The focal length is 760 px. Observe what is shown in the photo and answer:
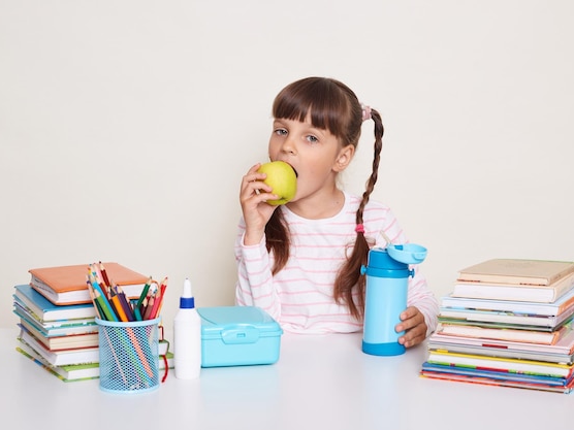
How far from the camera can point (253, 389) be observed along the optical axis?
48.3 inches

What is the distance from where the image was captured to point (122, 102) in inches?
104

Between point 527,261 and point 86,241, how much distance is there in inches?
66.1

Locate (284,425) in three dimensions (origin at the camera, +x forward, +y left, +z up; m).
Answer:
(1.07, 0.00, -0.30)

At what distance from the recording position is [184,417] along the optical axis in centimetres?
110

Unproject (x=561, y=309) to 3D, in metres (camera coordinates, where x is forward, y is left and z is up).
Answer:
(1.28, -0.46, -0.16)

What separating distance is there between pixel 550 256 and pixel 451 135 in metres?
0.55

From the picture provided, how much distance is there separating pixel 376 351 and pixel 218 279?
1303mm

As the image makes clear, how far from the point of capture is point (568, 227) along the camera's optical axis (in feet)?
8.76

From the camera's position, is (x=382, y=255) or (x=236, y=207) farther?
(x=236, y=207)

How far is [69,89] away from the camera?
264 centimetres

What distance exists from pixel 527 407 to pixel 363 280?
2.37 feet

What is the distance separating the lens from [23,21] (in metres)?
2.62

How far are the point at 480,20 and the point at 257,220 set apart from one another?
1.35 m

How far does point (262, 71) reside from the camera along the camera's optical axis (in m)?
2.65

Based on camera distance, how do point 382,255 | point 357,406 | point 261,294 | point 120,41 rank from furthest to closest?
1. point 120,41
2. point 261,294
3. point 382,255
4. point 357,406

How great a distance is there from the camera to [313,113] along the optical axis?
1.85 m

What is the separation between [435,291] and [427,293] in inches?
39.9

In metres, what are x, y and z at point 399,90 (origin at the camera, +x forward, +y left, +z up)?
(2.66, -0.39, 0.44)

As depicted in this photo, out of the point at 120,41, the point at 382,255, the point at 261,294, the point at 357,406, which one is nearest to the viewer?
the point at 357,406

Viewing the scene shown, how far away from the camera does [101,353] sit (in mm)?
1223

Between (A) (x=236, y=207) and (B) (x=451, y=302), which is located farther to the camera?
(A) (x=236, y=207)
